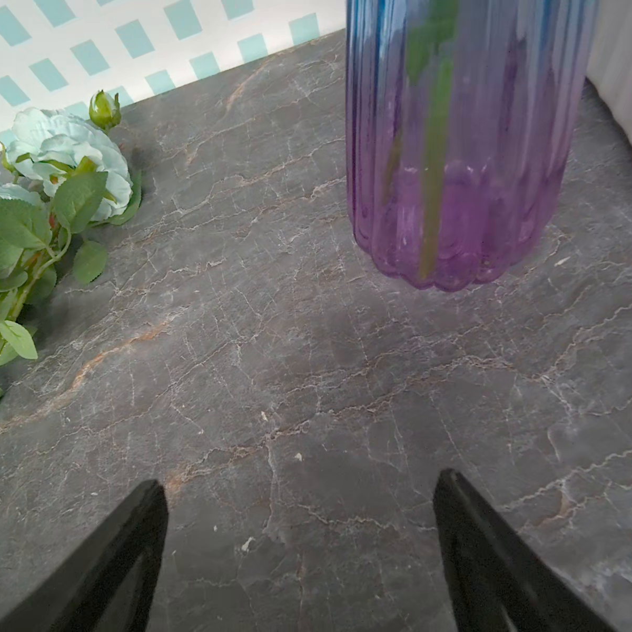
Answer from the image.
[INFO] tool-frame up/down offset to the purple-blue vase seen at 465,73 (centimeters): 10 up
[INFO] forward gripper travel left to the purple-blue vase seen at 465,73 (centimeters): 9
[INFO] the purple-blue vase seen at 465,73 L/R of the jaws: right
